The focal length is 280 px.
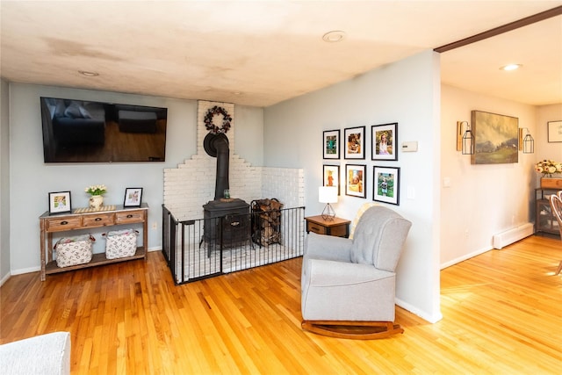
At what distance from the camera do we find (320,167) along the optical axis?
4.03 m

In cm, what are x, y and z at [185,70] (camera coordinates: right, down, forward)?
(-105, -129, 311)

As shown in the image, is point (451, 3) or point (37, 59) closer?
point (451, 3)

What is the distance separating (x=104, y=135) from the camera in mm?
3930

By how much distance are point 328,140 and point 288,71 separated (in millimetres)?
1095

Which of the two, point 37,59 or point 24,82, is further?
point 24,82

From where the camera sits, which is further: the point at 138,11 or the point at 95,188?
the point at 95,188

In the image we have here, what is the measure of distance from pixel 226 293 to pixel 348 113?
254cm

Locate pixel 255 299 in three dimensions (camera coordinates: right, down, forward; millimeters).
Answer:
(-268, 1161, 2916)

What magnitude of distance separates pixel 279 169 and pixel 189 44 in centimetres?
272

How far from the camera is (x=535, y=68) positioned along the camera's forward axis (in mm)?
3059

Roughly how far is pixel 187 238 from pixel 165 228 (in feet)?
1.74

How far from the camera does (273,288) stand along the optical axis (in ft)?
10.4

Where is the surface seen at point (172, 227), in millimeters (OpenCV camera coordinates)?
(-1416, 528, 3688)

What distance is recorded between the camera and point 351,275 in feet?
7.36

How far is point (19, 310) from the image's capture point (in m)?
2.71

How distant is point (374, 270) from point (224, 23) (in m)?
2.20

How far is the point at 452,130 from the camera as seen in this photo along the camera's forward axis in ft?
12.3

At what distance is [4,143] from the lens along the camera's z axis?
342 cm

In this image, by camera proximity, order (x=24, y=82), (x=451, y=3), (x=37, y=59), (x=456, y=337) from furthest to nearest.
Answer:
1. (x=24, y=82)
2. (x=37, y=59)
3. (x=456, y=337)
4. (x=451, y=3)

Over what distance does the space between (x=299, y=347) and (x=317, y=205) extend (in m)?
2.21

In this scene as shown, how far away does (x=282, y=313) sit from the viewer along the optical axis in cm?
266

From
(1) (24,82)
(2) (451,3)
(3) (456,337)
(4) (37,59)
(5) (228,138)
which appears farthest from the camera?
(5) (228,138)
